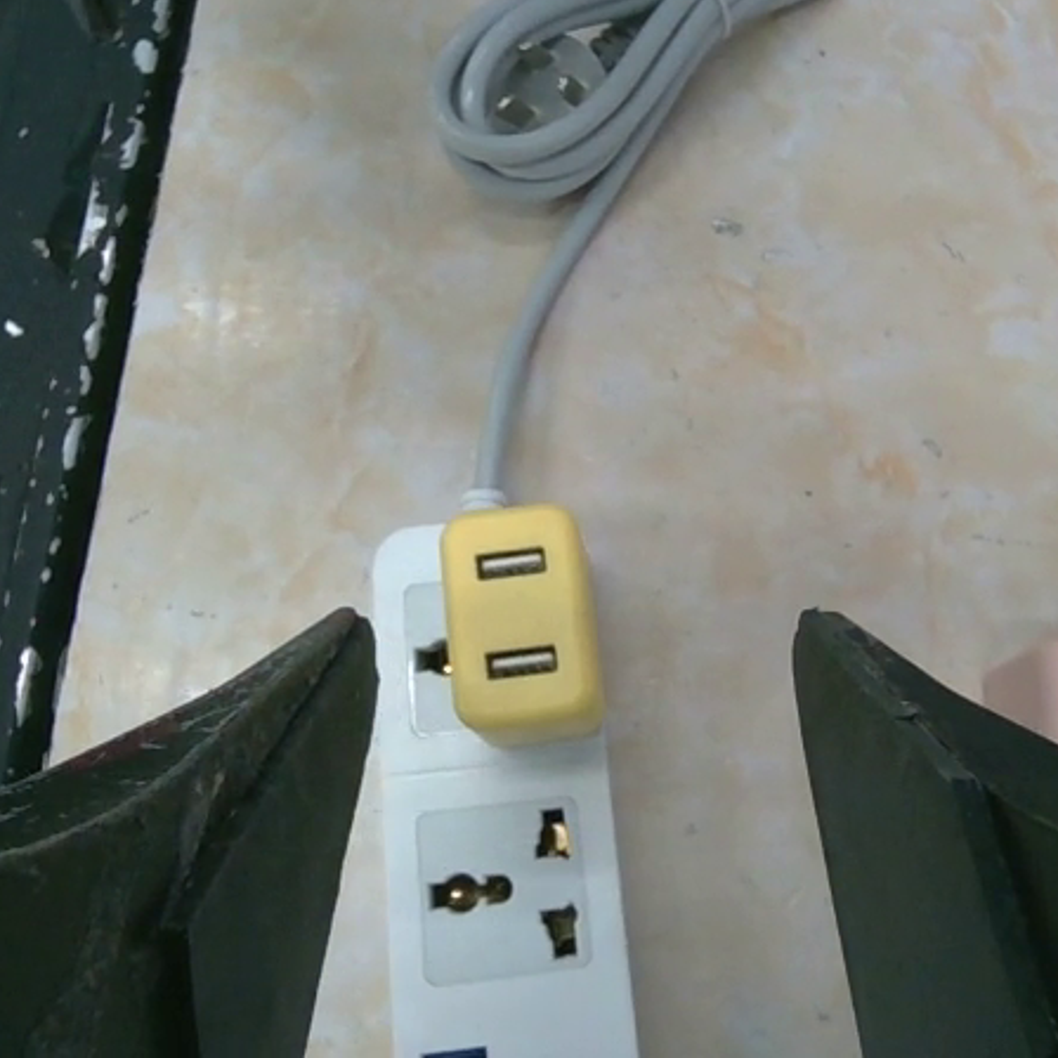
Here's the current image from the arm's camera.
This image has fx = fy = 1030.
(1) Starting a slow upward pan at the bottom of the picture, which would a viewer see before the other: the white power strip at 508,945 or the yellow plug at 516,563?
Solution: The white power strip
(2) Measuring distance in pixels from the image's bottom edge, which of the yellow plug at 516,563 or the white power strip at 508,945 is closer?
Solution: The white power strip
